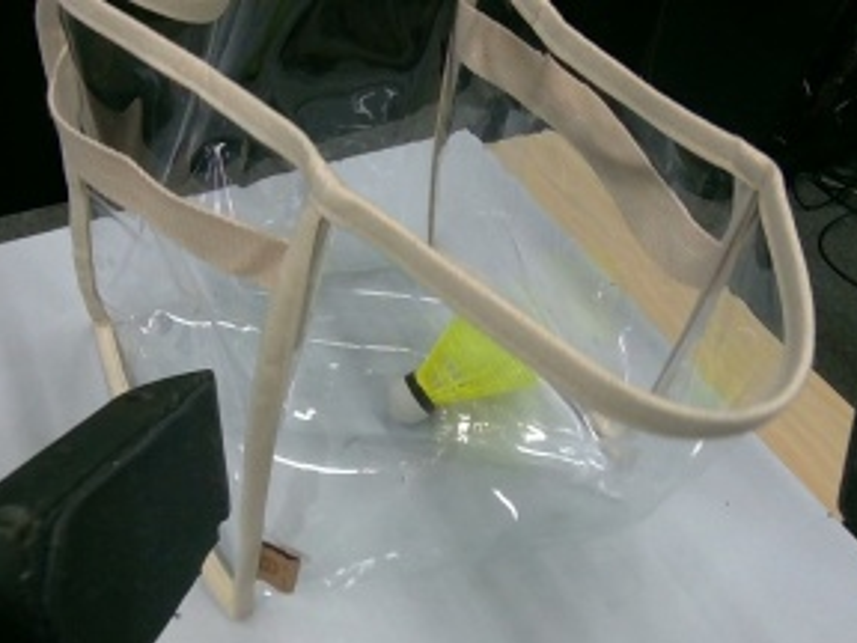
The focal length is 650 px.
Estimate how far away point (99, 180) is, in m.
0.24
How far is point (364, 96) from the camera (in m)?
0.37
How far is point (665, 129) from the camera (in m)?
0.22
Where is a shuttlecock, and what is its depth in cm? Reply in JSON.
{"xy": [468, 370], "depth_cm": 35.8}
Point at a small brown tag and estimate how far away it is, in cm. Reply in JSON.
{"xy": [281, 561], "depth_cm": 26.5}
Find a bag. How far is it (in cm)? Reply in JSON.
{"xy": [388, 186], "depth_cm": 49.0}
